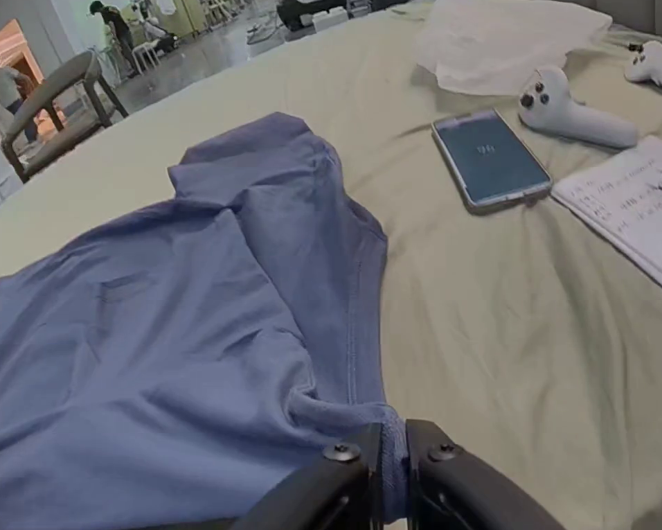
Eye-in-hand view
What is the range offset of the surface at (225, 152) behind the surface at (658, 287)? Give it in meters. 0.275 metres
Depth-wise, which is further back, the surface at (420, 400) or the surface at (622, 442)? The surface at (420, 400)
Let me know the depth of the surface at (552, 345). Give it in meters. 0.193 metres
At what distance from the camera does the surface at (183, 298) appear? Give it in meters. 0.320 metres
